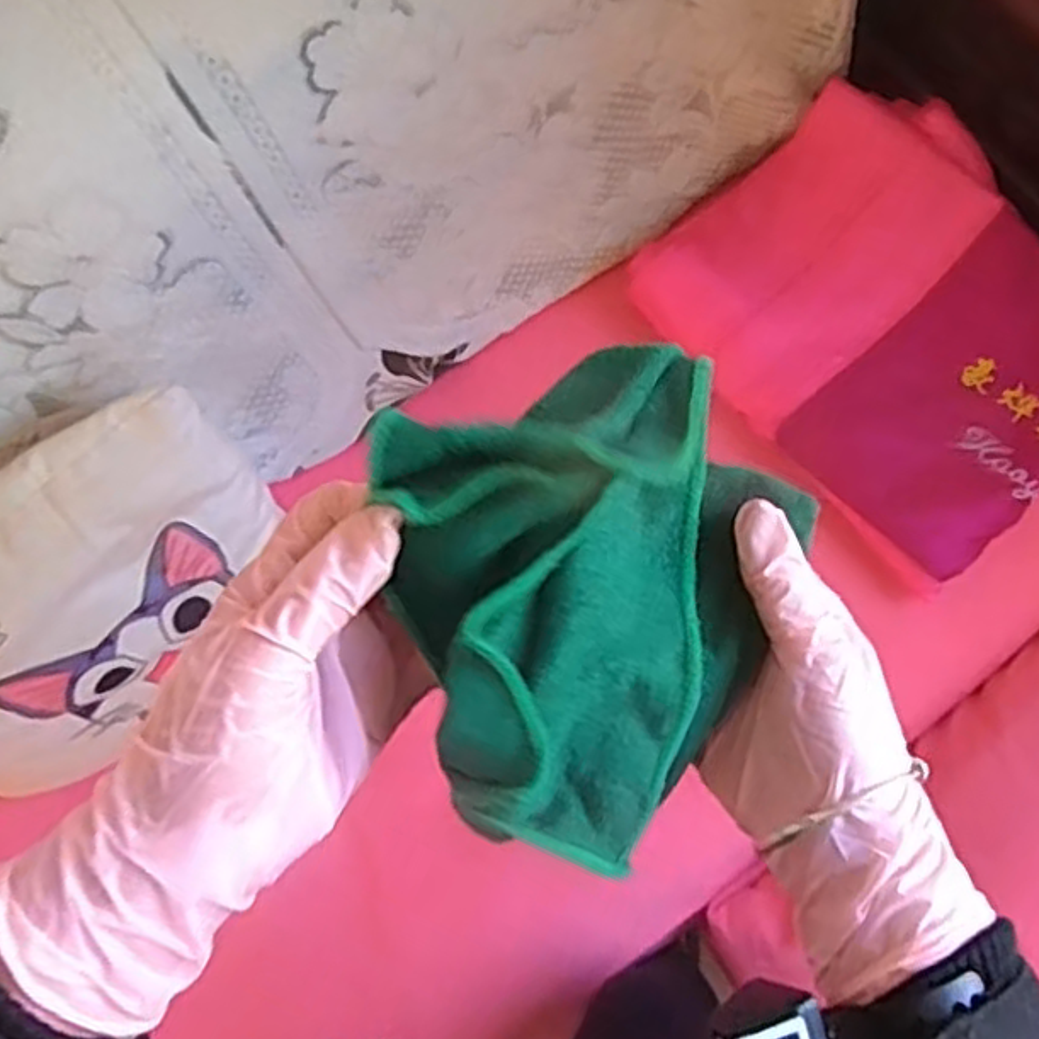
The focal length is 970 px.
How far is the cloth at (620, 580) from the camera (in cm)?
33.7
